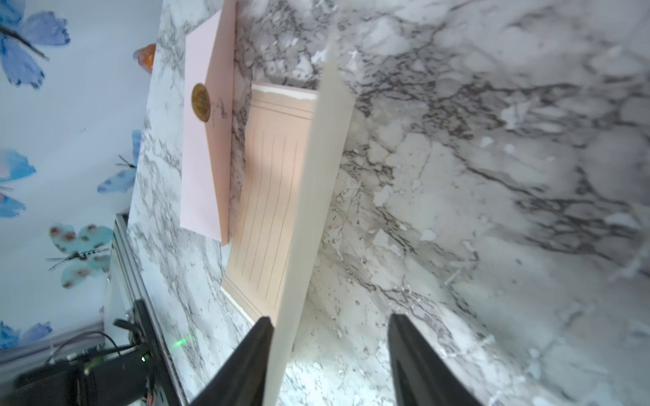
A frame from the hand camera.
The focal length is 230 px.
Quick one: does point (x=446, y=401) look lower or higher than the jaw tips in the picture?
lower

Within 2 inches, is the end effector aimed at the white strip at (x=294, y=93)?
no

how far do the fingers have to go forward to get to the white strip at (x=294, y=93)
about 4.7 inches

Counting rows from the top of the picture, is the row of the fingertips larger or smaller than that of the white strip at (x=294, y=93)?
larger

